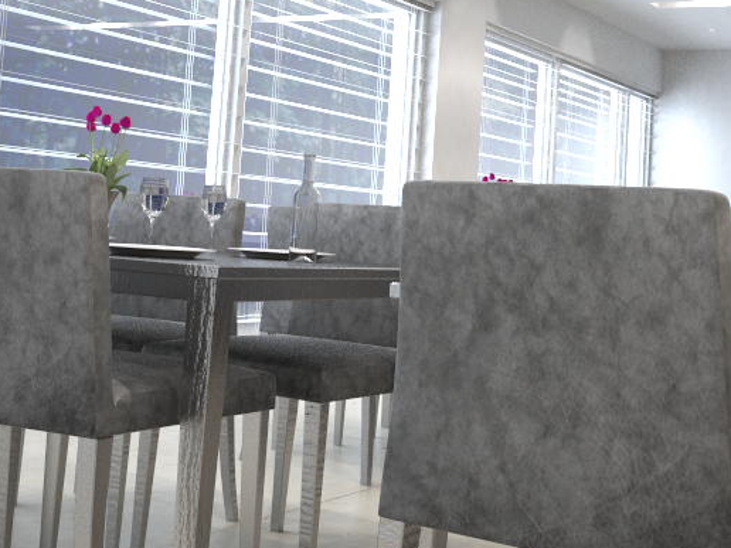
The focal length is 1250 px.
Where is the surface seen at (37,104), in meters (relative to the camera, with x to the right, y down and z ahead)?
(-1.31, -0.68, 5.00)

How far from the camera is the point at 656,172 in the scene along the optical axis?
11169 mm

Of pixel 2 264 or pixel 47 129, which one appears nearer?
pixel 2 264

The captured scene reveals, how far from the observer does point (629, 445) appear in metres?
1.27

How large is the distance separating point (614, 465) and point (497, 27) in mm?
7237

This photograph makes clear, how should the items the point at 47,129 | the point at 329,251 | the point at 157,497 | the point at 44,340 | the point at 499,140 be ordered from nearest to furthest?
the point at 44,340 → the point at 329,251 → the point at 157,497 → the point at 47,129 → the point at 499,140

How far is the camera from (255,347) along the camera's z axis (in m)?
2.52

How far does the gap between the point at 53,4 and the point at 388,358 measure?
3051mm

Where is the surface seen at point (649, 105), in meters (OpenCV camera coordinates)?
(2.55, -1.50, 11.06)

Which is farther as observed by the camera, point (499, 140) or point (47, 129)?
point (499, 140)

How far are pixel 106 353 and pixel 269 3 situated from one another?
465 cm

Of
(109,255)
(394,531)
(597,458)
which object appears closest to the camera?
(597,458)

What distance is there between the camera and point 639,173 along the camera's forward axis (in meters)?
11.2

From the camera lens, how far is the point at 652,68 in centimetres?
1087

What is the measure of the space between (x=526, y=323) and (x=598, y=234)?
0.43ft

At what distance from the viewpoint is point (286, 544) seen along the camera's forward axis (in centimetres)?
288

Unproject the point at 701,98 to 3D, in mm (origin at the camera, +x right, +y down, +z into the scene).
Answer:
(2990, -1550, 10947)

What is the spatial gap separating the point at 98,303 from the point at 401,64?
578 cm

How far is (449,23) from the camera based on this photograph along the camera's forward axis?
7574 mm

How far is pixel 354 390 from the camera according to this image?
243cm

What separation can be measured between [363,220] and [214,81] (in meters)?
3.29

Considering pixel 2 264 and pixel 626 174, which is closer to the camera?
pixel 2 264

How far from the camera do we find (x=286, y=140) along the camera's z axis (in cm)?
649
